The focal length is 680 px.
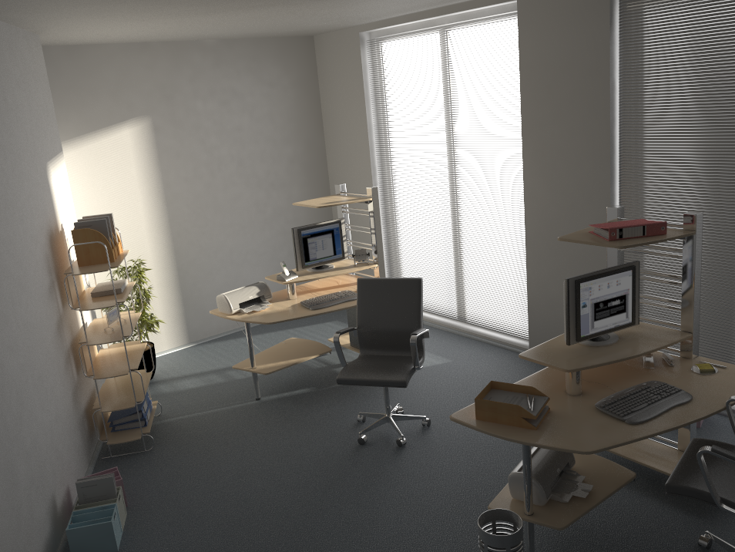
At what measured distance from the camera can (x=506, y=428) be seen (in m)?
3.32

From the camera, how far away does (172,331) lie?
22.6 feet

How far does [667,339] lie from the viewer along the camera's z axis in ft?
12.4

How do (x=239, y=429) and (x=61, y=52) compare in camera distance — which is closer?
(x=239, y=429)

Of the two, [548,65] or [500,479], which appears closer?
[500,479]

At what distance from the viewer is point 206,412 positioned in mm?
5490

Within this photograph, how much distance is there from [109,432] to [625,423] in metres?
3.59

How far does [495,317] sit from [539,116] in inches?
75.2

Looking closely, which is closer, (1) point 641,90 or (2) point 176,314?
(1) point 641,90

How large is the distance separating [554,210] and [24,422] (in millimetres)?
3989

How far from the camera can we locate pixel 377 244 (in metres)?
5.95

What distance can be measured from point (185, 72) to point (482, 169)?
3.01 meters

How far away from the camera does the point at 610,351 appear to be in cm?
370

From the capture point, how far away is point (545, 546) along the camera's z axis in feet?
11.7

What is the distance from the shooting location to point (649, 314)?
5065mm

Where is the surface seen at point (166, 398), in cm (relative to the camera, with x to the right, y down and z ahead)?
(-171, 104, 583)

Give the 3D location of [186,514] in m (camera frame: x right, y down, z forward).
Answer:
(-1.10, 1.44, 4.14)

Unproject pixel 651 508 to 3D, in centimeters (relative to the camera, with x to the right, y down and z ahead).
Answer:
(157, 128, 380)

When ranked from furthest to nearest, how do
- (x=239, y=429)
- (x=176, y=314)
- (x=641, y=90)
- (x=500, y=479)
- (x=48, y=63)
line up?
(x=176, y=314)
(x=48, y=63)
(x=239, y=429)
(x=641, y=90)
(x=500, y=479)

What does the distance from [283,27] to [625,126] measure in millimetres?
3155

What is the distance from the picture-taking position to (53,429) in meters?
4.11

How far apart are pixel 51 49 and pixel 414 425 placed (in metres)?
4.38

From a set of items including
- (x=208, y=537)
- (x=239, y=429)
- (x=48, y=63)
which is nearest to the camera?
(x=208, y=537)
